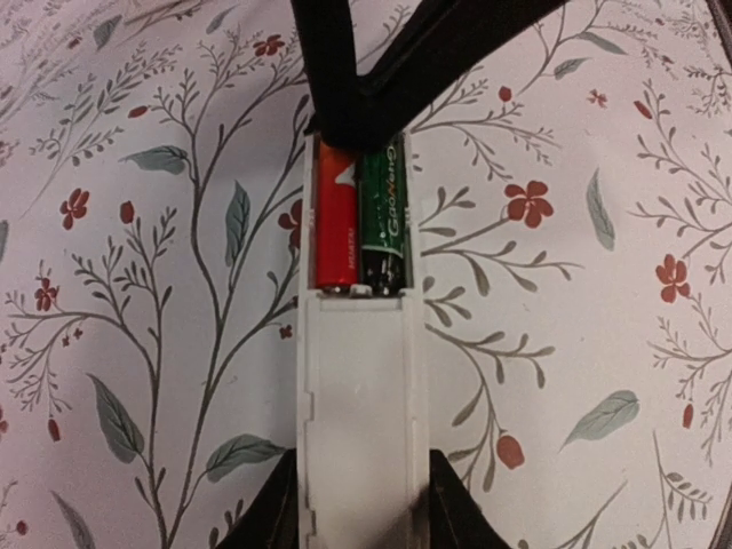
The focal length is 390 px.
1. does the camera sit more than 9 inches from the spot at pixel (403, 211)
No.
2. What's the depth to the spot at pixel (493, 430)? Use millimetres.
99 millimetres.
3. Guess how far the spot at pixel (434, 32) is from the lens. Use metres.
0.071 metres.
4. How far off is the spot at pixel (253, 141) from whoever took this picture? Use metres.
0.129 metres.
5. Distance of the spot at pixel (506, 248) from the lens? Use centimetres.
11.5 centimetres.
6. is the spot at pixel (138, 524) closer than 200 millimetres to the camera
Yes.
